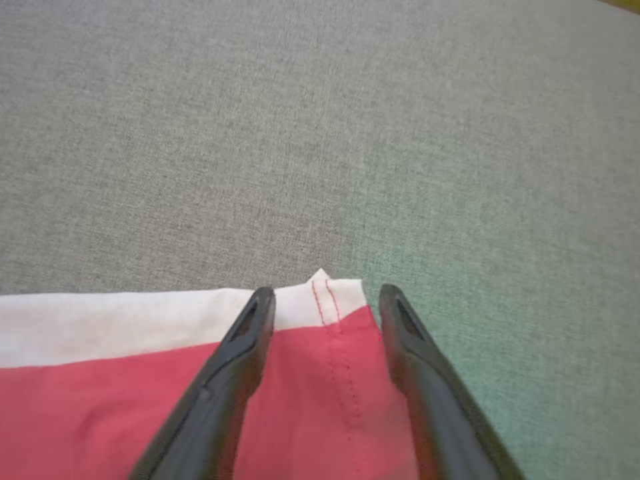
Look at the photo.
Prompt: please estimate depth for the spot at <259, 104>
(in millimetres) Digits only.
Response: 172

Prompt: I'd like the distance from the camera to the spot at <25, 70>. (in millimetres) Digits only.
Response: 187

Prompt: How long would a straight line from the spot at <25, 70> to the spot at <259, 104> be? (in millimetres) Digits only.
Response: 140

Prompt: Estimate the true distance between the spot at <392, 238> and the spot at <614, 367>. (in millimetres) Digits only.
Response: 107

Prompt: What's the distance to the spot at <607, 291> from the camera position? (in millimetres) Digits only.
Response: 139

Prompt: Nearer to camera: the spot at <635, 81>, or the spot at <614, 367>?
Response: spot at <614, 367>

Prompt: Depth to the spot at <606, 349>, please. (in millimetres) Digits only.
Response: 131

